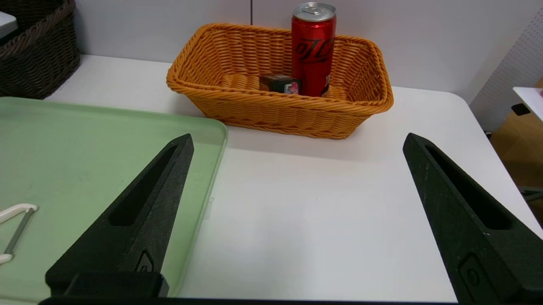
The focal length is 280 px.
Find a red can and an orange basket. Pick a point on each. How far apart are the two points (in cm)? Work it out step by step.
Red can: at (314, 15), depth ≈ 33.1 cm
Orange basket: at (232, 53), depth ≈ 48.5 cm
Offset across the image ≈ 12.2 cm
Depth offset = 48.5 − 33.1 = 15.4 cm
Distance = √(offset across the image² + depth offset²) = √(12.2² + 15.4²) = 19.6 cm
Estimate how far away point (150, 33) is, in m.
0.500
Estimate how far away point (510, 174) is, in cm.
143.0
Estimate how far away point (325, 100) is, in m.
0.332
